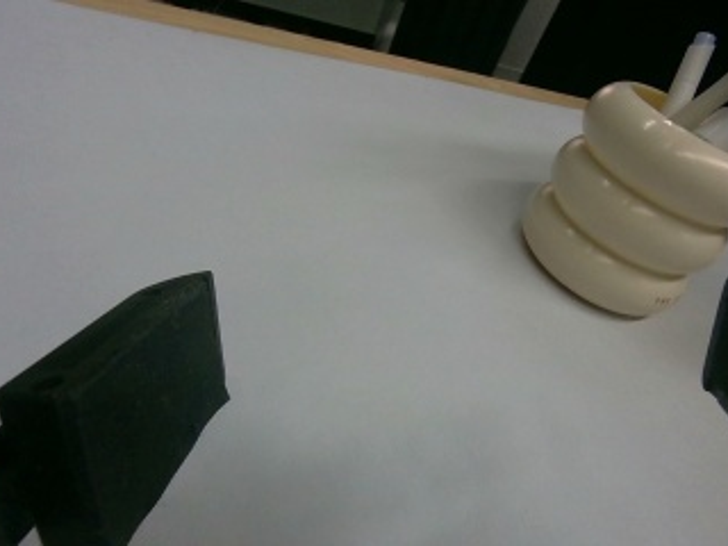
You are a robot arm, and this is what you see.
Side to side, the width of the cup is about 95 mm.
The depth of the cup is 237 mm.
